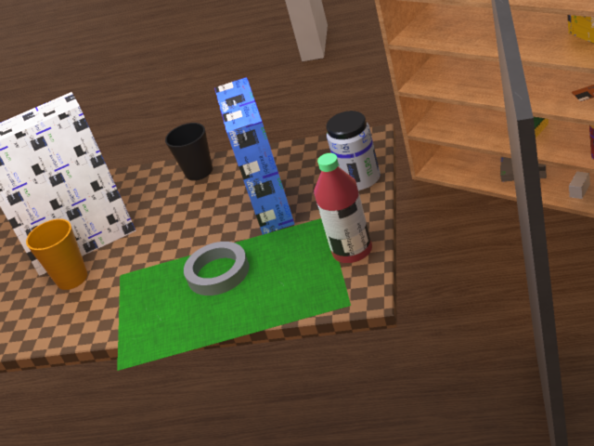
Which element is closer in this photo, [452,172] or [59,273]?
[59,273]

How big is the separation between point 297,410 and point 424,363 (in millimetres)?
321

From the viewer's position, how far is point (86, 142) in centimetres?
160.6

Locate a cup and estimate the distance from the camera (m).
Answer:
(190, 150), 1.761 m

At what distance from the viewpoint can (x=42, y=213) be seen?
1639 mm

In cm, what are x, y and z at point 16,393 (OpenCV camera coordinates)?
(-74.9, 45.4, 249.1)

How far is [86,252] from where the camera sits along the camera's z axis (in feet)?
5.625

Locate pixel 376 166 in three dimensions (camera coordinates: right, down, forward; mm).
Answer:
(140, -99, 1651)

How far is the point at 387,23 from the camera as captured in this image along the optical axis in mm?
2482

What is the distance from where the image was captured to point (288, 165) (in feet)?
5.834

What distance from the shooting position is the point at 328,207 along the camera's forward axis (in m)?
1.451

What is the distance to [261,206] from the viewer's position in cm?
159.6

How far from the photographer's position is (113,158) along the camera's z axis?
331.2 cm

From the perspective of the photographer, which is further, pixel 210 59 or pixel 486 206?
pixel 210 59

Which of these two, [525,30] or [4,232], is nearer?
[4,232]

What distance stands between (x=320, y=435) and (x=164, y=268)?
0.708m

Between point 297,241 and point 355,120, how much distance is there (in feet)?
0.756

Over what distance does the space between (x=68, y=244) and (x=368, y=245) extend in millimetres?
513

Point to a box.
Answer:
[58, 177]
